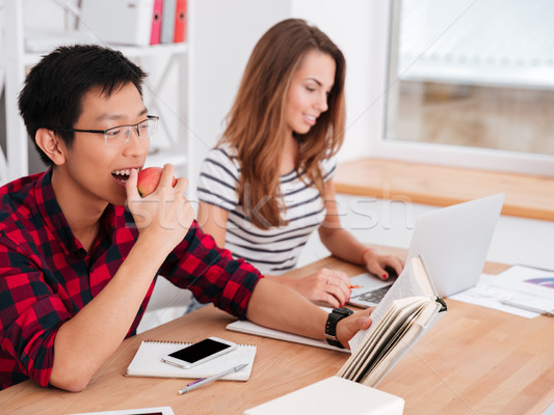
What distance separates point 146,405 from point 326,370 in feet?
1.03

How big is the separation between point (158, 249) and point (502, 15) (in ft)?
7.25

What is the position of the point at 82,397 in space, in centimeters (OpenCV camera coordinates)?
(-29, 29, 102)

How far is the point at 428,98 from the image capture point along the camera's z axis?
307 cm

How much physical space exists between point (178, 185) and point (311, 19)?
166 centimetres

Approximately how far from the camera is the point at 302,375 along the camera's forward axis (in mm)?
1125

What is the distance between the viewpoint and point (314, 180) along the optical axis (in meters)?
1.98

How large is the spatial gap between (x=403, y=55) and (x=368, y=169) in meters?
0.56

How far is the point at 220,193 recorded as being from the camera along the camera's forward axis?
1.79m

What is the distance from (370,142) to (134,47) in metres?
1.27

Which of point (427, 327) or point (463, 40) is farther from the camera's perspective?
point (463, 40)

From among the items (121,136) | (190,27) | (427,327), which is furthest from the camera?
(190,27)

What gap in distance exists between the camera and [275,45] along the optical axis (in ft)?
6.10

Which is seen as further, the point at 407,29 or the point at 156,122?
the point at 407,29

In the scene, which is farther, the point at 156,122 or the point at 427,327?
the point at 156,122

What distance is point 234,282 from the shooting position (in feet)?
4.53

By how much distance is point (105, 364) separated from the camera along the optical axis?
114 cm

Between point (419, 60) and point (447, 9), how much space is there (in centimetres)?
25

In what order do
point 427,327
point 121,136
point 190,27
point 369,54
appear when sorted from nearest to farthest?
point 427,327, point 121,136, point 190,27, point 369,54

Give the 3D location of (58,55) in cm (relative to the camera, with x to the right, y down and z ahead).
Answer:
(-39, -27, 120)

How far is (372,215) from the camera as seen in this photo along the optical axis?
109 inches

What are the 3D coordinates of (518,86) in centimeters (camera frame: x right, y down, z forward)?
(102, -51, 287)

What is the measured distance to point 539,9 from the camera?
2.74 metres
